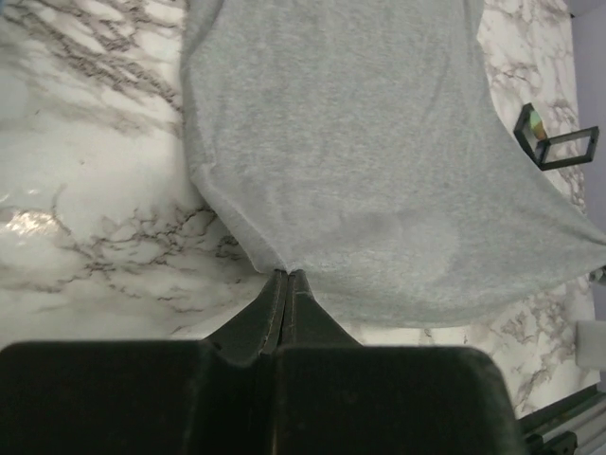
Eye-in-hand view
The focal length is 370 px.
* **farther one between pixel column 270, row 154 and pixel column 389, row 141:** pixel column 389, row 141
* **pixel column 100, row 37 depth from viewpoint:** 22 centimeters
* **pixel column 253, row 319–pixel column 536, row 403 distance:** 56 centimeters
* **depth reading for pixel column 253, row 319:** 9 centimeters
